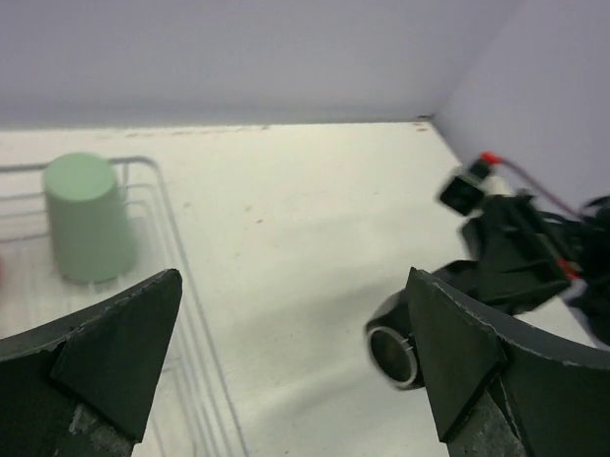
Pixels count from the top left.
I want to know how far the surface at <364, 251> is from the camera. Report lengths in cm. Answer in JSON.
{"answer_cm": 62.8}
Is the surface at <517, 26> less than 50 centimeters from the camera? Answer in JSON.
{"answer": false}
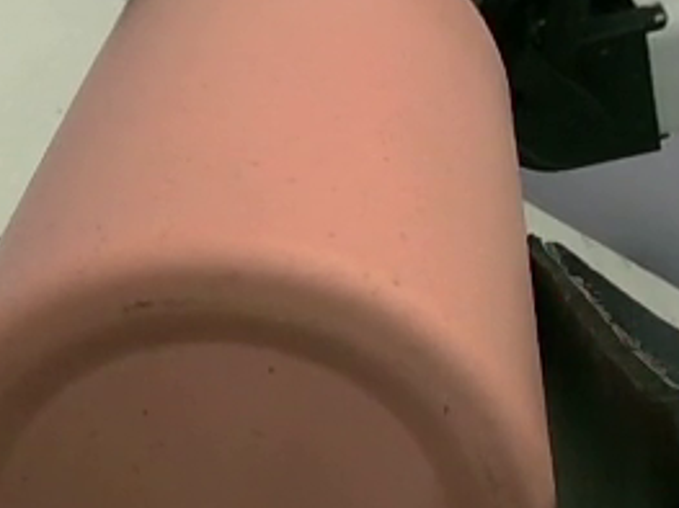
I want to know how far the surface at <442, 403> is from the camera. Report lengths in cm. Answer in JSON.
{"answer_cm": 9.6}
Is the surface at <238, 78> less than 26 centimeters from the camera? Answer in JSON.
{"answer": true}
